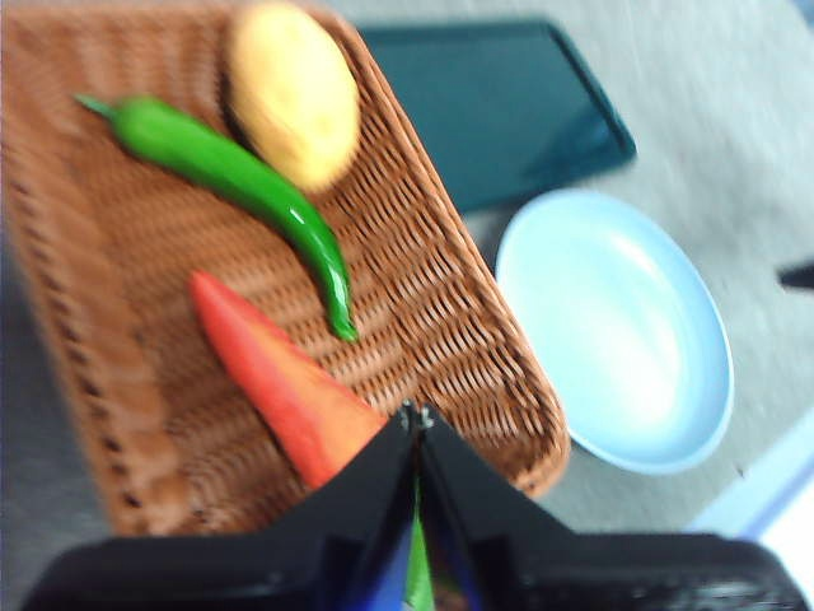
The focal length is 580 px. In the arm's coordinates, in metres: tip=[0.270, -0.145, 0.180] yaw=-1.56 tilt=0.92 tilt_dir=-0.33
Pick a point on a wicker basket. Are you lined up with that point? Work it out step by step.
Wicker basket: at (111, 232)
Spot straight below the gripper: (276, 519)
Error right in the image ≈ -0.095 m
Error up in the image ≈ 0.124 m
Image right, in the arm's axes = (cos(yaw), sin(yaw)) = (cos(-1.56), sin(-1.56)) = (0.011, -1.000)
Image up, in the arm's axes = (-sin(yaw), cos(yaw)) = (1.000, 0.011)
Move = error right × image right + error up × image up = -0.095 × (0.011, -1.000) + 0.124 × (1.000, 0.011) = (0.123, 0.096) m
New position = tip + move = (0.270, -0.145) + (0.123, 0.096) = (0.393, -0.049) m
Length of the move = √(0.123² + 0.096²) = 0.156 m
Lined up (within 0.02 m)? 0.156 ≥ 0.02, so no
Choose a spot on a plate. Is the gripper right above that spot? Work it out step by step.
Plate: at (614, 308)
Spot straight below the gripper: (276, 519)
Error right in the image ≈ 0.231 m
Error up in the image ≈ 0.159 m
Image right, in the arm's axes = (cos(yaw), sin(yaw)) = (cos(-1.56), sin(-1.56)) = (0.011, -1.000)
Image up, in the arm's axes = (-sin(yaw), cos(yaw)) = (1.000, 0.011)
Move = error right × image right + error up × image up = 0.231 × (0.011, -1.000) + 0.159 × (1.000, 0.011) = (0.162, -0.229) m
New position = tip + move = (0.270, -0.145) + (0.162, -0.229) = (0.432, -0.374) m
Length of the move = √(0.162² + (-0.229)²) = 0.281 m
Lined up (within 0.02 m)? 0.281 ≥ 0.02, so no
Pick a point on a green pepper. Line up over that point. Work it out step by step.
Green pepper: at (154, 130)
Spot straight below the gripper: (276, 519)
Error right in the image ≈ -0.085 m
Error up in the image ≈ 0.170 m
Image right, in the arm's axes = (cos(yaw), sin(yaw)) = (cos(-1.56), sin(-1.56)) = (0.011, -1.000)
Image up, in the arm's axes = (-sin(yaw), cos(yaw)) = (1.000, 0.011)
Move = error right × image right + error up × image up = -0.085 × (0.011, -1.000) + 0.170 × (1.000, 0.011) = (0.169, 0.087) m
New position = tip + move = (0.270, -0.145) + (0.169, 0.087) = (0.439, -0.058) m
Length of the move = √(0.169² + 0.087²) = 0.190 m
Lined up before moving (within 0.02 m)? 0.190 ≥ 0.02, so no
